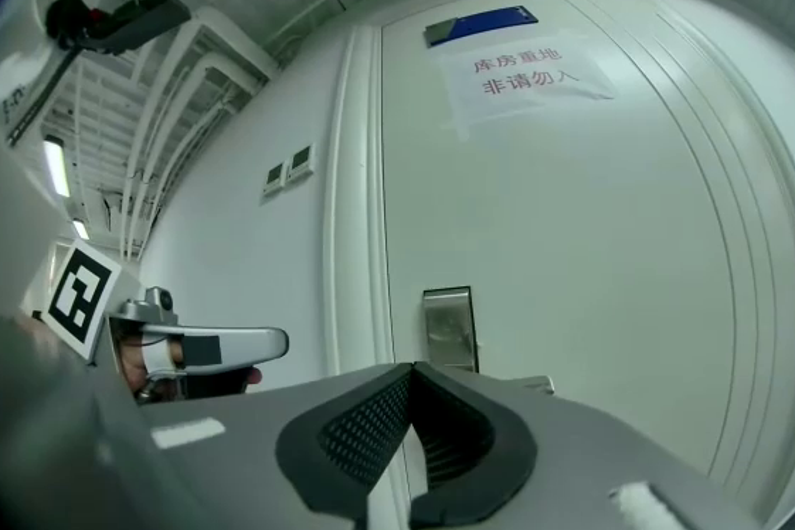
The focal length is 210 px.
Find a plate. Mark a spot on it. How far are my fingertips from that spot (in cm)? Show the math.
Where the fingertips would meet: at (400, 361), depth: about 10.7 cm
Plate: at (449, 326), depth: about 28.2 cm
Forward = object depth - fingertip depth = 28.2 - 10.7 = 17.5 cm
Right of the fingertips: about 5.6 cm
Down from the fingertips: about 3.7 cm
Distance = sqrt(forward^2 + right^2 + down^2) = sqrt(17.5^2 + 5.6^2 + 3.7^2) = 18.7 cm
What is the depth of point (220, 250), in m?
0.606
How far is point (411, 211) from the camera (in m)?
0.341
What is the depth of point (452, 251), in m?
0.305
